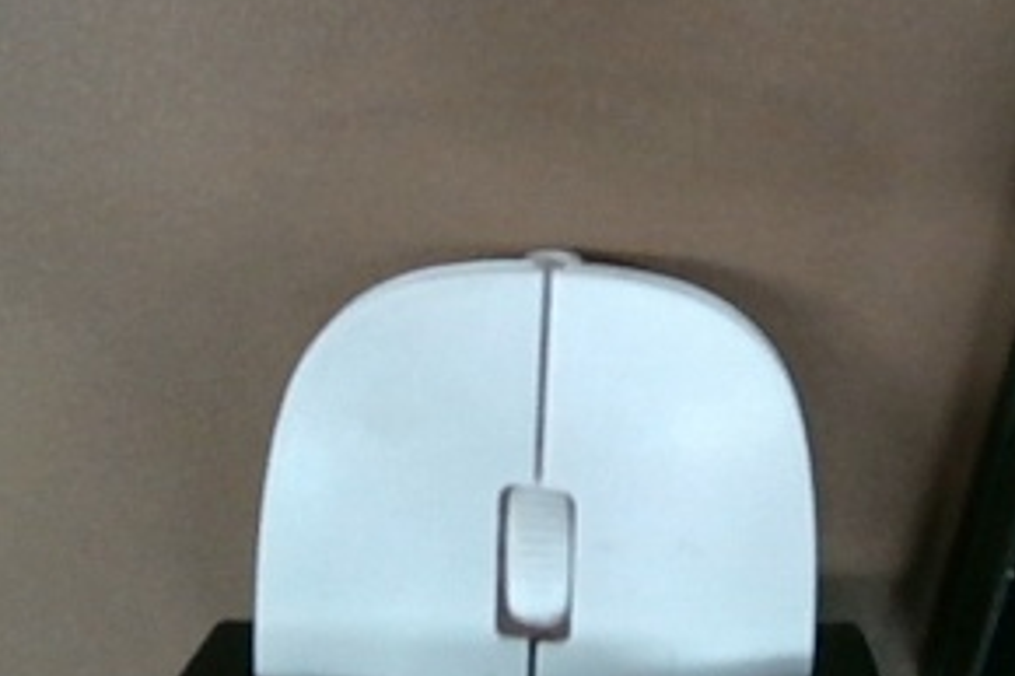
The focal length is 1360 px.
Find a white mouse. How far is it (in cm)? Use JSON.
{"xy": [533, 611], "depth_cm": 13.3}
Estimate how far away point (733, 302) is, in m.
0.146
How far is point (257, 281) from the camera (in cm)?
14.6
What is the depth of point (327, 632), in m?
0.135
